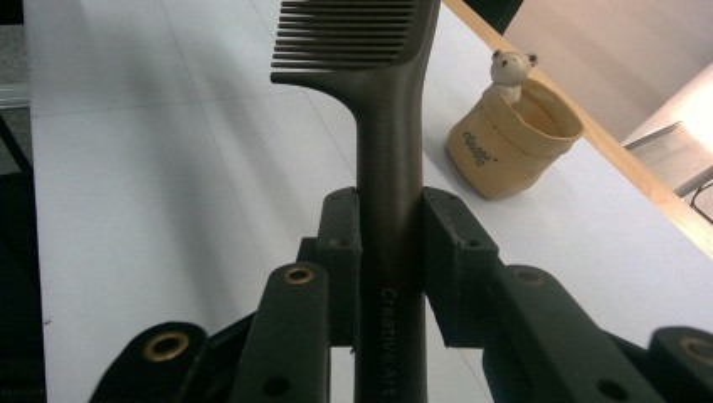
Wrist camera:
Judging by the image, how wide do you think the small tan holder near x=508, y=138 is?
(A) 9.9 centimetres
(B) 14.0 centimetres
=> A
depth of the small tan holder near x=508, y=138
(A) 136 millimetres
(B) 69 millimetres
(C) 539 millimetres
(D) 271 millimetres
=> D
